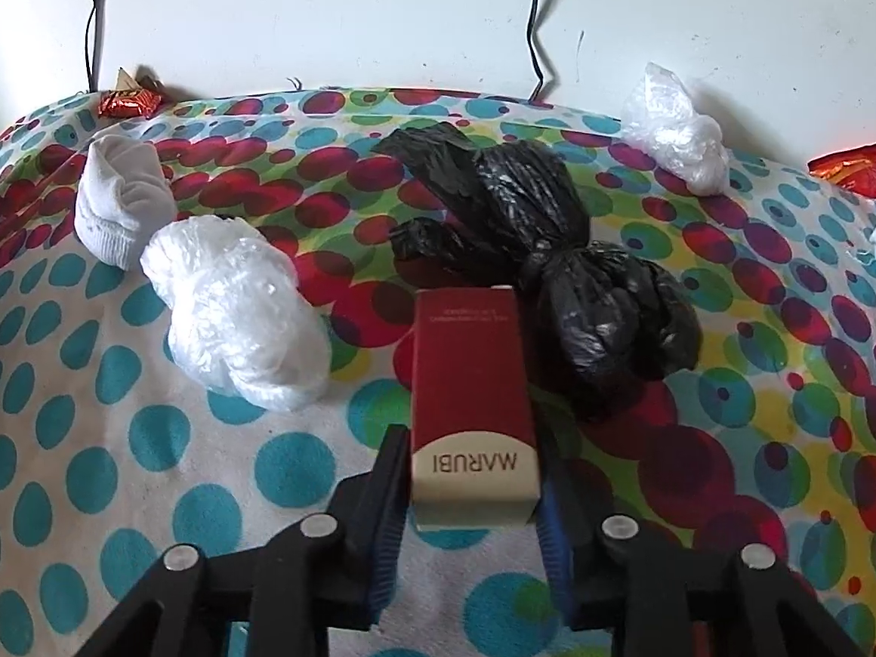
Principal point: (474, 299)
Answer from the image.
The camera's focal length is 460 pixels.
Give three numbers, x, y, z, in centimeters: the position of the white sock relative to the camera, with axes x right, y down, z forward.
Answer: (-13.0, -4.1, 13.7)
